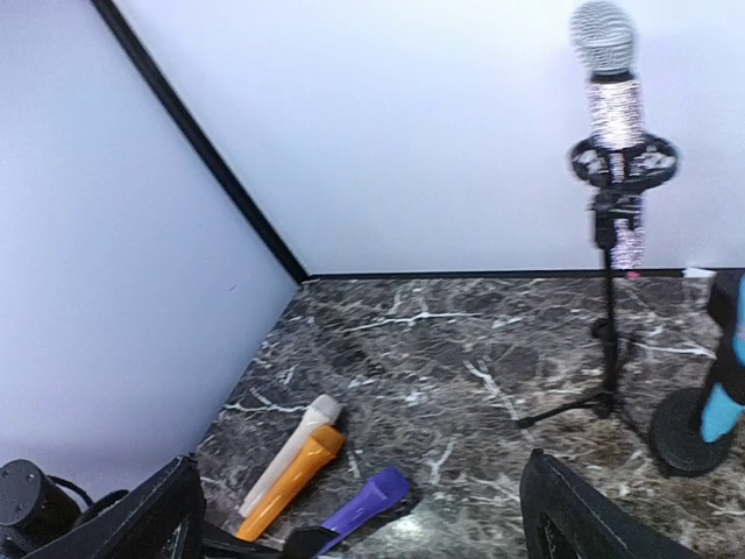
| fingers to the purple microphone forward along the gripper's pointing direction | 22.2 cm |
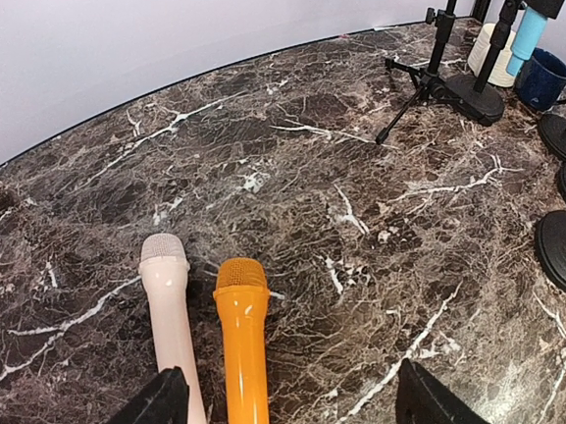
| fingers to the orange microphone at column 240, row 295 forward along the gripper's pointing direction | 15.1 cm |
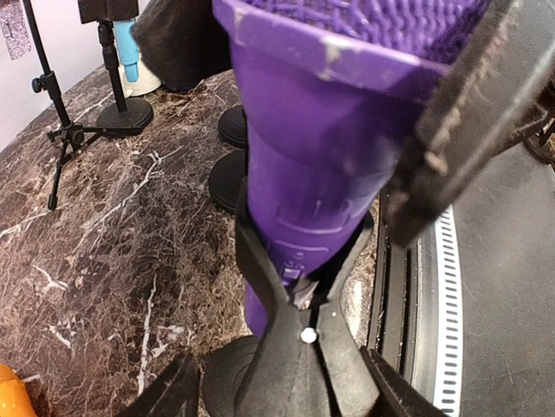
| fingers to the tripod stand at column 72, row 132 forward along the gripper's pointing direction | 32.3 cm |
